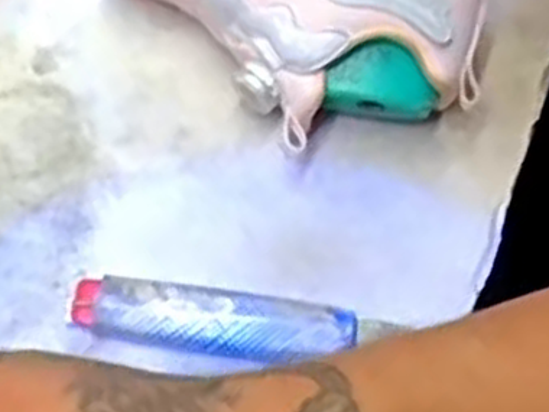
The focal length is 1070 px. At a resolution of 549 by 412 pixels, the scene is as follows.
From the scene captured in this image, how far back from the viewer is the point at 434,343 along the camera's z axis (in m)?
0.30

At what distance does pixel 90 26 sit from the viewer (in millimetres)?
547

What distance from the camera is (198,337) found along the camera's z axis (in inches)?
18.48

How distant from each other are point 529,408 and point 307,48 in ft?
0.77

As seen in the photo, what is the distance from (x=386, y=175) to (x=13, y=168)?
178mm

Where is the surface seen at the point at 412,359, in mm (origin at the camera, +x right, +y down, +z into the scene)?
(38, 42, 299)

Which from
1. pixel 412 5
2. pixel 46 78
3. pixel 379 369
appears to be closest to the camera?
pixel 379 369

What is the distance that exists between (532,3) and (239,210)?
18.9cm

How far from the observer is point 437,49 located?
485 millimetres

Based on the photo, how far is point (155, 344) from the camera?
1.547 feet

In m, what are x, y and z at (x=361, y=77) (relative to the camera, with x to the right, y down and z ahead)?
(0.040, -0.059, 0.493)

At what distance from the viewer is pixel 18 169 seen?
1.685 ft

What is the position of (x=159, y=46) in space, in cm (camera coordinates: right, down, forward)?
(-5.8, -8.1, 53.9)

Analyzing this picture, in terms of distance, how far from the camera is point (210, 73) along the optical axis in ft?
1.73

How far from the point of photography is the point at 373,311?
1.579ft

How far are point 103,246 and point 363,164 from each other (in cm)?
12.8

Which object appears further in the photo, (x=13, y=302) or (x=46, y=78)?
(x=46, y=78)

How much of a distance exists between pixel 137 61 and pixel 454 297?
0.638 ft

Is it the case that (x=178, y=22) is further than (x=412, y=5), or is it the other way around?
(x=178, y=22)

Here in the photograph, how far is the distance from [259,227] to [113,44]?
127 millimetres

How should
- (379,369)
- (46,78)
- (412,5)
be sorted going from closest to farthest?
(379,369) → (412,5) → (46,78)

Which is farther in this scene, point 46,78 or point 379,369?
point 46,78

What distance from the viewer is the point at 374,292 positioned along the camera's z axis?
48.4cm
